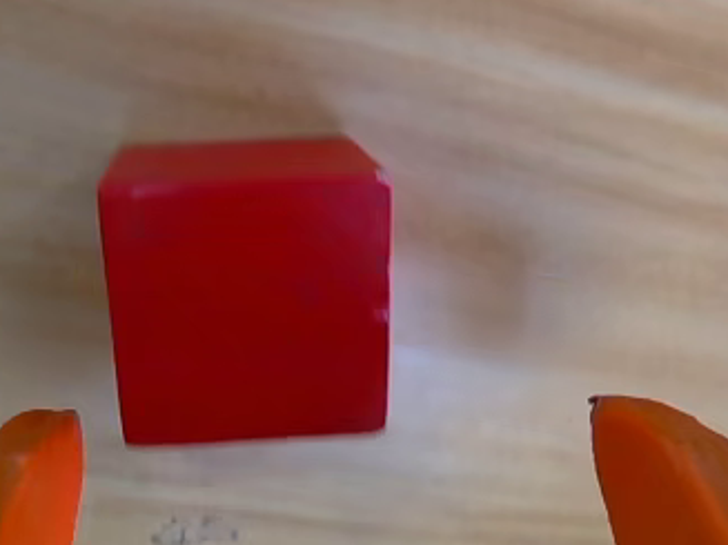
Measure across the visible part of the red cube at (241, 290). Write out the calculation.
True size ≈ 3.9 cm
Endpoints: (109, 296), (387, 285)
Apparent size = √((387 - 109)² + (296 - 285)²) = 278 px
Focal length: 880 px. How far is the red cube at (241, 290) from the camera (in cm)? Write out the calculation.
Distance = focal length × true size / apparent size = 880 × 3.9 / 278 = 12.3 cm
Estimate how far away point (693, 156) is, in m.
0.16
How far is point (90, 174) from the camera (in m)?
0.15
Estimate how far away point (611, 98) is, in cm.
15.7
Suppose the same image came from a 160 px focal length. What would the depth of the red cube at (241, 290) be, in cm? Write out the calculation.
Distance = focal length × true size / apparent size = 160 × 3.9 / 278 = 2.2 cm
